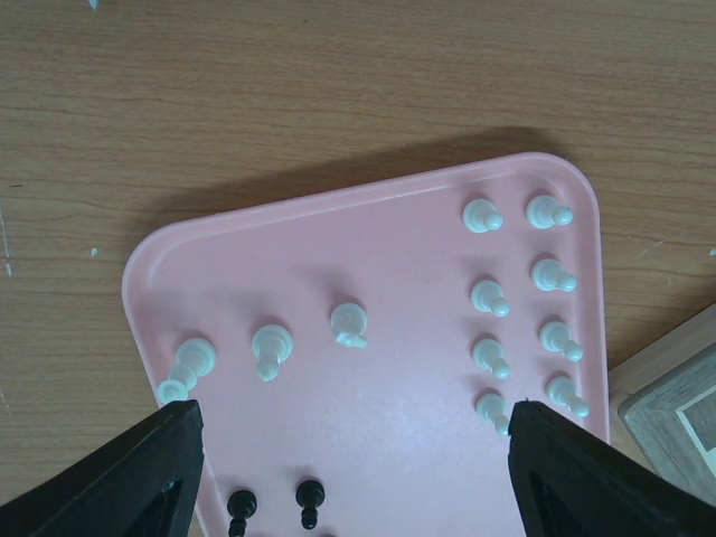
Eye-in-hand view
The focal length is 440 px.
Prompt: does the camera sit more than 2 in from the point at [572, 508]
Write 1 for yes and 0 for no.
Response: 1

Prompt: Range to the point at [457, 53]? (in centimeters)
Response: 19.2 cm

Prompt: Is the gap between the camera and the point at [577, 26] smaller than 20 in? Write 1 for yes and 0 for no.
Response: 1

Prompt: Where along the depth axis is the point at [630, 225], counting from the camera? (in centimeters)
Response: 21.7 cm

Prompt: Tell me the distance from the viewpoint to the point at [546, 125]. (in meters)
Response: 0.202 m

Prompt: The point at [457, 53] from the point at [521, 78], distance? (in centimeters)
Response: 3.2 cm

